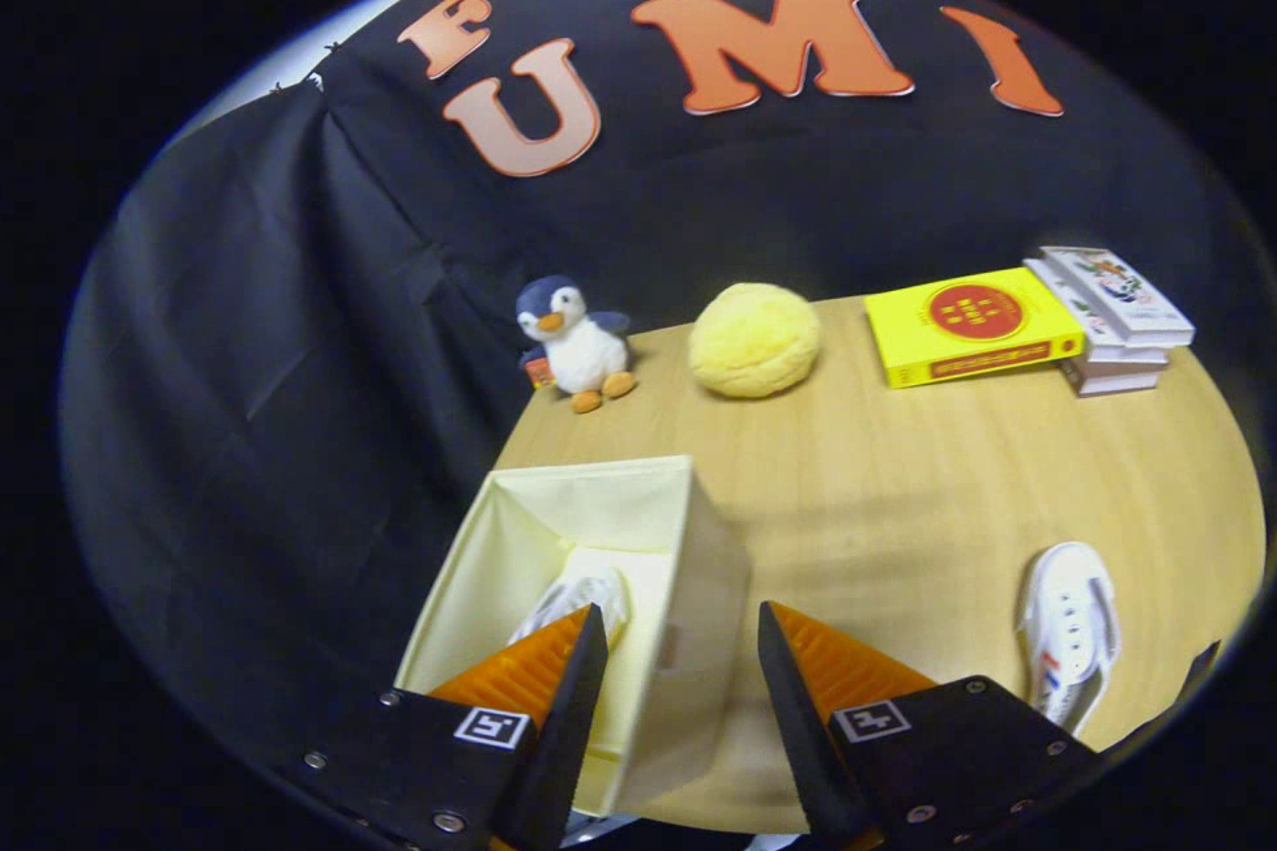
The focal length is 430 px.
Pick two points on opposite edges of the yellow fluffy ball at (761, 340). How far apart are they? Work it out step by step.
True size ≈ 16.1 cm
Endpoints: (687, 340), (821, 340)
Apparent size = 821 - 687 = 134 px
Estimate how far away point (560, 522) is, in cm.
38.3
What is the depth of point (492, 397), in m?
1.028
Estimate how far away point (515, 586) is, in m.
0.350
